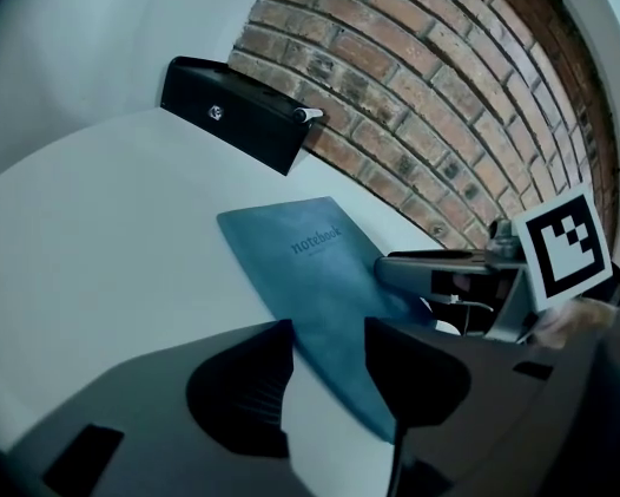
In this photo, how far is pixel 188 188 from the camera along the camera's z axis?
0.14m

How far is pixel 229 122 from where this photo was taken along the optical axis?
19.0cm

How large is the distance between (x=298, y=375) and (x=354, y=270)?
0.10 m

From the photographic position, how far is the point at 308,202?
7.94 inches

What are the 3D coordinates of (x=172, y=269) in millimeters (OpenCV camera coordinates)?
(-90, 15, 103)

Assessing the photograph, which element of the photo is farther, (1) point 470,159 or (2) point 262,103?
(1) point 470,159

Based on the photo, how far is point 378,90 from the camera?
0.23 m

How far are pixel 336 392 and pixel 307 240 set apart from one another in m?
0.12

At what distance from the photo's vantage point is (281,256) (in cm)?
14.6

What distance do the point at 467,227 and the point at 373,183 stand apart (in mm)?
279

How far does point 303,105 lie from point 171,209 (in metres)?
0.28

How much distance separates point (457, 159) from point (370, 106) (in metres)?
0.21

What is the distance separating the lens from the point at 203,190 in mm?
149

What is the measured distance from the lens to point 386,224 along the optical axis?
0.30 metres

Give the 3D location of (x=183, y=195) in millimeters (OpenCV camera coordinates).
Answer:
(-111, -44, 135)

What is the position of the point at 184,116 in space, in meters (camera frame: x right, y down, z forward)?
(-0.186, -0.184, 0.191)

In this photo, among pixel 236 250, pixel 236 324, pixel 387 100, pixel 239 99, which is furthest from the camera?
pixel 387 100

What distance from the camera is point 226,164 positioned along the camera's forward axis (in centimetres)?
18.6

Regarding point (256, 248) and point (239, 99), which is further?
point (239, 99)

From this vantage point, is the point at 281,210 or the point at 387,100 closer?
the point at 281,210

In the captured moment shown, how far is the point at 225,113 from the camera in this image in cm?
18.3

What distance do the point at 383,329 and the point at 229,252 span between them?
0.12 metres

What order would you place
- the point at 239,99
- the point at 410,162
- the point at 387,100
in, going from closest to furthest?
the point at 239,99
the point at 387,100
the point at 410,162
